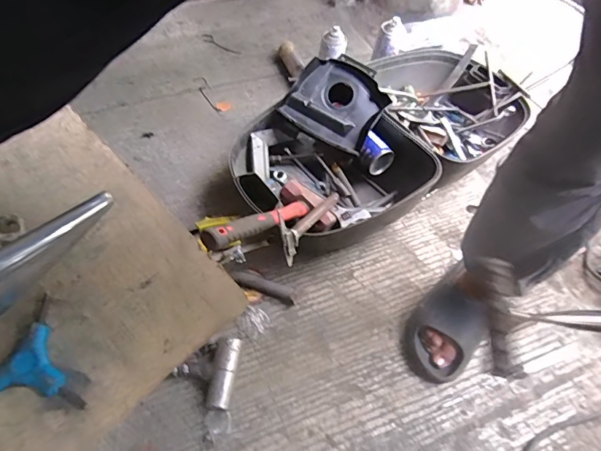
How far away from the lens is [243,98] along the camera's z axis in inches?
45.51

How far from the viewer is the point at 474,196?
104.9cm

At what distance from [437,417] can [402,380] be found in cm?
8.0

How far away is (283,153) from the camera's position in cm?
100.8

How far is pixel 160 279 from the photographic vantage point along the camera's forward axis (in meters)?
0.36

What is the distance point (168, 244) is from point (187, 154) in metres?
0.67

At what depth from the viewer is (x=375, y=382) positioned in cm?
78.1

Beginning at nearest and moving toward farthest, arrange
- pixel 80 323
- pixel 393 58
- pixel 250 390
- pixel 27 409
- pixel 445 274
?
pixel 27 409 < pixel 80 323 < pixel 250 390 < pixel 445 274 < pixel 393 58

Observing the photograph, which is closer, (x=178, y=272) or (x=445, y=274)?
(x=178, y=272)

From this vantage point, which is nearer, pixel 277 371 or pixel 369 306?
pixel 277 371

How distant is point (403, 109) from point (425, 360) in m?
0.63

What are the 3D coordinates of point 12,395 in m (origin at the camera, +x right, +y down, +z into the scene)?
(-0.214, 0.127, 0.294)

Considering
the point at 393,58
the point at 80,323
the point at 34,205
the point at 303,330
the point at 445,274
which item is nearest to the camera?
the point at 80,323

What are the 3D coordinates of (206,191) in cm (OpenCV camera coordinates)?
(-22.4, -8.0, 97.6)

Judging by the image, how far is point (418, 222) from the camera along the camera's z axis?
39.29 inches

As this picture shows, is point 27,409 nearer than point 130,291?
Yes

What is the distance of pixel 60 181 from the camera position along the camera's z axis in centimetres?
41.0

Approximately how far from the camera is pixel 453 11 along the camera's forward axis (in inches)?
58.42

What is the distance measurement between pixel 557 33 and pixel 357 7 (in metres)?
0.86

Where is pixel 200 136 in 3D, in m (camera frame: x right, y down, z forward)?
(-0.260, -0.231, 1.064)

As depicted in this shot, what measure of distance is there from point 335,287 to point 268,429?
0.30 m

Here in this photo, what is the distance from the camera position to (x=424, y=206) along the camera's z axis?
1022mm
